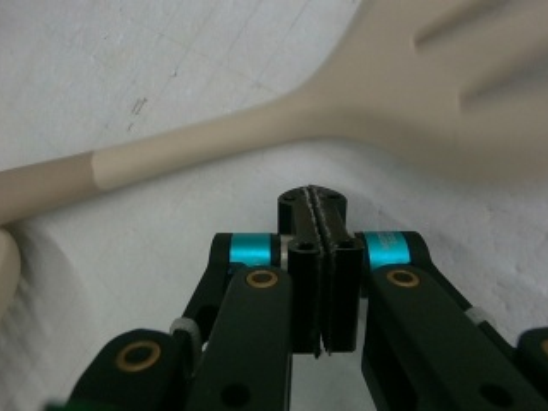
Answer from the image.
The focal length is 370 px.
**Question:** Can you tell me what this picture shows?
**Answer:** A black robot gripper with bright blue bands is closed above a scuffed white surface, with a beige slotted utensil lying in front of it.

**Question:** Along the viewing direction, how far away is the point at x=249, y=293, in millimetres? Leave out the unit.
**Answer:** 65

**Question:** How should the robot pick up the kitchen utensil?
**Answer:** Close the gripper around its narrow handle and lift it gently so it doesn't twist.

**Question:** The point at x=283, y=93 is it farther from camera than the beige slotted spatula at x=422, y=95? True or false?
**Answer:** True.

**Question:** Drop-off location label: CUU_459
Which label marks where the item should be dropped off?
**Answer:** CUU_459

